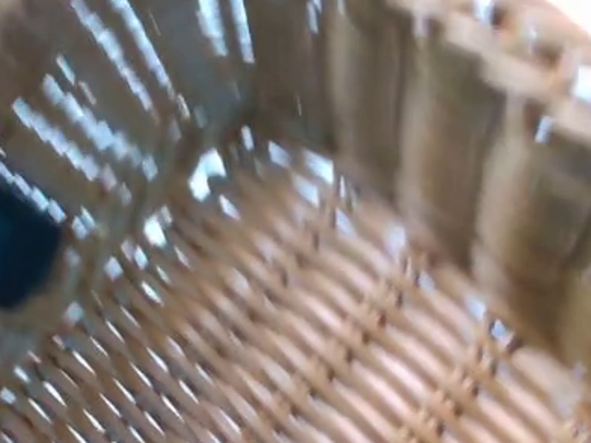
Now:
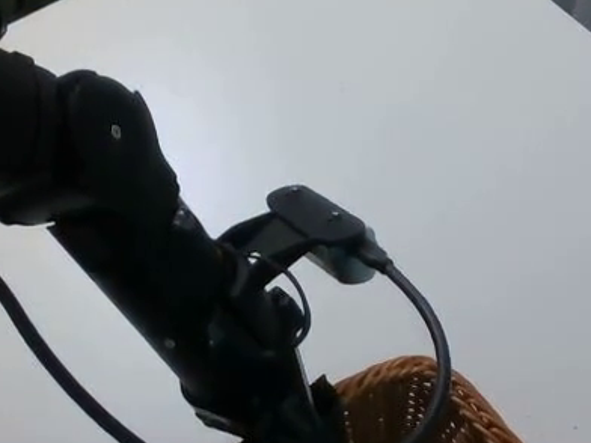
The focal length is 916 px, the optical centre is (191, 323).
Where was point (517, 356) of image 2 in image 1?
out of view
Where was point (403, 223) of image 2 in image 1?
out of view
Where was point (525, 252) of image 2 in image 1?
out of view
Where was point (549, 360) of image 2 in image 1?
out of view
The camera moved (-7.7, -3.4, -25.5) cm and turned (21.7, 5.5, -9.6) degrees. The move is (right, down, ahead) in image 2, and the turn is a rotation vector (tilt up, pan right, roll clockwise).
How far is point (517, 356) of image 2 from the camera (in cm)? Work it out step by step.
Same point in image 1: out of view, so can't triangulate
Estimated depth: about 58.9 cm
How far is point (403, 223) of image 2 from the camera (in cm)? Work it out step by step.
Same point in image 1: out of view, so can't triangulate
Estimated depth: about 65.4 cm
